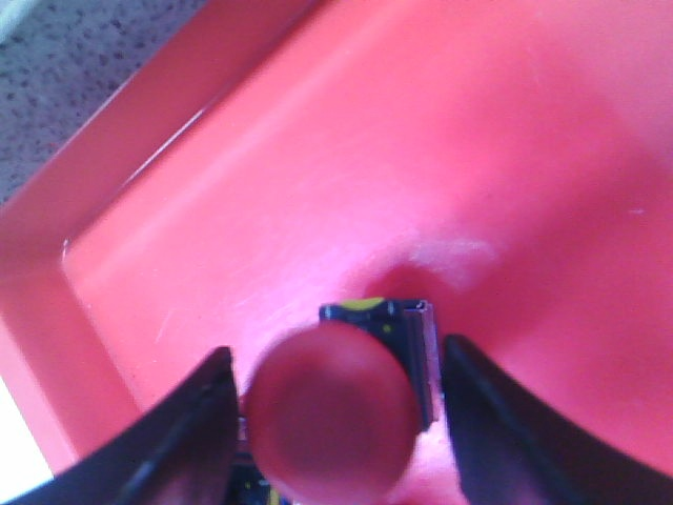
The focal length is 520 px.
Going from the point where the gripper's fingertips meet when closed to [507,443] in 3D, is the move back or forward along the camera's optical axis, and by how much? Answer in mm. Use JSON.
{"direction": "back", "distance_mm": 39}

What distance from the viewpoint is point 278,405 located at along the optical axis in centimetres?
10.5

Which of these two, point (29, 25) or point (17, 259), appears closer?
point (29, 25)

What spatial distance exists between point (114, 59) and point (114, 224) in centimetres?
8.7

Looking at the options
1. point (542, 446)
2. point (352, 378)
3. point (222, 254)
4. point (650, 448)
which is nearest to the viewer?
point (542, 446)

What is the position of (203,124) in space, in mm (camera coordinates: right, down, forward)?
(-50, -44, 198)

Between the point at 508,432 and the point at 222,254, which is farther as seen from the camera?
the point at 222,254

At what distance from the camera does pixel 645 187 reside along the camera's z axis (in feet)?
0.513

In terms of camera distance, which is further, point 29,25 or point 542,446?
point 29,25

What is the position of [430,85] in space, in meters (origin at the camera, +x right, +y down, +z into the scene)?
(0.033, -0.052, 0.175)

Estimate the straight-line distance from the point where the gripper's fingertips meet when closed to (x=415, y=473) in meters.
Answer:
0.077

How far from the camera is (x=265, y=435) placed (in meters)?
0.106

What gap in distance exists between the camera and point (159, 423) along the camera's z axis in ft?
0.265

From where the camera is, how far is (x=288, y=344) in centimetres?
10.9

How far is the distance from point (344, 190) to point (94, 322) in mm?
117

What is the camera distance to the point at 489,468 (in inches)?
3.39

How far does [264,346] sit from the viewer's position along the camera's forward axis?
0.191 m

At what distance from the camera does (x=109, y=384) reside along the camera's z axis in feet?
0.672

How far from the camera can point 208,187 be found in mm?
198

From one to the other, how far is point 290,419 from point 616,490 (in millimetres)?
61

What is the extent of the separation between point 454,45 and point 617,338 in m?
0.106

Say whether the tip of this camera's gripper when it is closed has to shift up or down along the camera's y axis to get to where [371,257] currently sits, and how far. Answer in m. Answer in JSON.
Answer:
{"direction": "up", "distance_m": 0.026}

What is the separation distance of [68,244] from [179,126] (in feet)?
0.230

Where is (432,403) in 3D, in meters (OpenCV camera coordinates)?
(0.026, 0.043, 0.137)

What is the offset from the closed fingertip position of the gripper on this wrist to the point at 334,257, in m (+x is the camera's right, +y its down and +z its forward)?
(-0.002, -0.026, 0.067)

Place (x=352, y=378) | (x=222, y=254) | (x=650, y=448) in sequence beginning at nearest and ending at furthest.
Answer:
(x=352, y=378)
(x=650, y=448)
(x=222, y=254)
